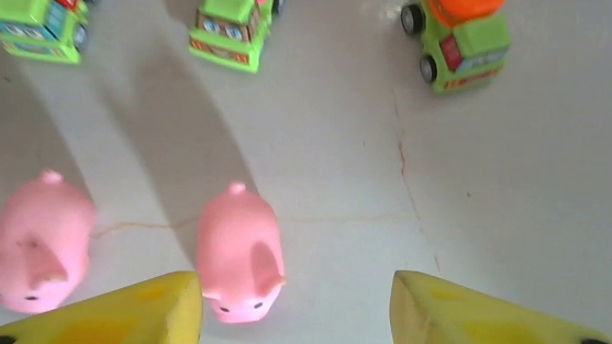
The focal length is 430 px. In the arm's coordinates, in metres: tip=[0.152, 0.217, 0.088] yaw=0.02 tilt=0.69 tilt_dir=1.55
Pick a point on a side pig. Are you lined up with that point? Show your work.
Side pig: at (36, 241)
Where the gripper would land if lowered vertically: (291, 270)
Gap right in the image: about -0.086 m
Gap up in the image: about 0.011 m
Image right, in the arm's axes = (cos(yaw), sin(yaw)) = (cos(0.02), sin(0.02)) = (1.000, 0.020)
Image up, in the arm's axes = (-sin(yaw), cos(yaw)) = (-0.020, 1.000)
Move = gap right * image right + gap up * image up = -0.086 * (1.000, 0.020) + 0.011 * (-0.020, 1.000) = (-0.086, 0.009) m
Target = tip + move = (0.152, 0.217) + (-0.086, 0.009) = (0.066, 0.226) m
Distance to move = sqrt((-0.086)^2 + 0.009^2) = 0.086 m
Lined up (within 0.02 m)? 0.086 >= 0.02, so no
